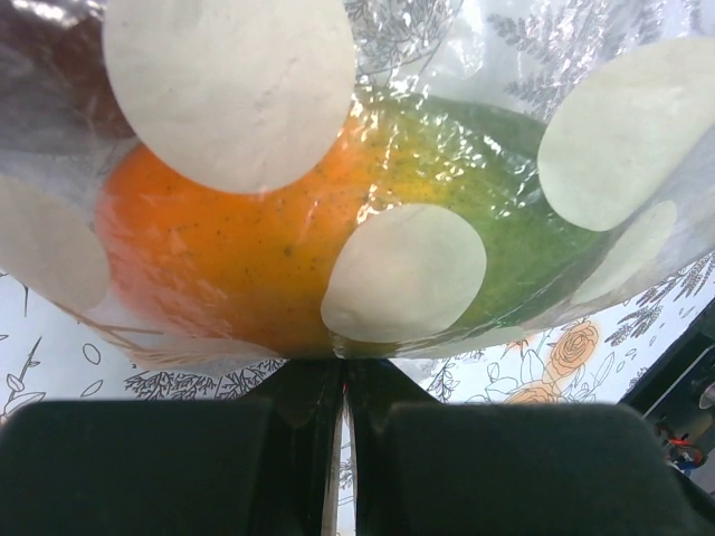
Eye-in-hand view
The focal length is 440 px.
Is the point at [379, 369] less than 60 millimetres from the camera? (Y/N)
N
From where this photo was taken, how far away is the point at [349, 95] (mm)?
~55 millimetres
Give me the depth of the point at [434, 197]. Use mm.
~63 millimetres
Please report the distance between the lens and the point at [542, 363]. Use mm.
~198 millimetres
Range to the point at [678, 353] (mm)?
~234 millimetres
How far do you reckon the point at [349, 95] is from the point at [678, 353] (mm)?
~261 millimetres
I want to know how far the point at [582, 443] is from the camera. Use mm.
~32 millimetres
